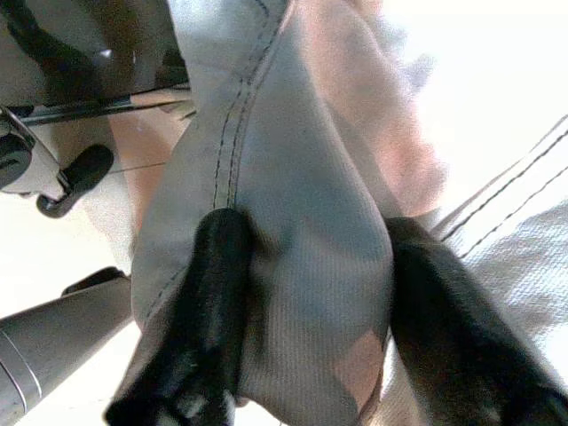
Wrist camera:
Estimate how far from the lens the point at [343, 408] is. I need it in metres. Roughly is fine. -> 0.07
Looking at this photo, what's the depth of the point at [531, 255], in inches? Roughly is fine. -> 4
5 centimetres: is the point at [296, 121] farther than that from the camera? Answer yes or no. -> Yes.
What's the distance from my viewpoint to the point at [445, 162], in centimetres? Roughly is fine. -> 10
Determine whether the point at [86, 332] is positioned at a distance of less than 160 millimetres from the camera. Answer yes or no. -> No.
